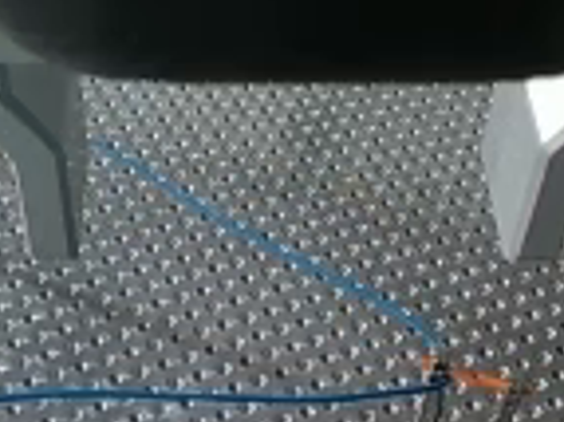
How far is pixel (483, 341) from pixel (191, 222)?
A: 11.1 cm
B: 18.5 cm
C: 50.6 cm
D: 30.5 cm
B
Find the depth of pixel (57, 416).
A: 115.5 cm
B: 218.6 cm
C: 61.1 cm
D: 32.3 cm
C
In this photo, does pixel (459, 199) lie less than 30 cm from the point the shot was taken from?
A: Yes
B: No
B
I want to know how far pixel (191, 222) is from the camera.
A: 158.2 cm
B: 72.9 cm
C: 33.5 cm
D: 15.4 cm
B
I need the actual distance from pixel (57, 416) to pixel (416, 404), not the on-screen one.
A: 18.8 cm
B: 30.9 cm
A
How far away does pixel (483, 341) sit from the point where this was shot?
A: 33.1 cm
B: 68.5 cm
B
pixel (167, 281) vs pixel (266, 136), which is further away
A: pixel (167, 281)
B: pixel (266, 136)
B
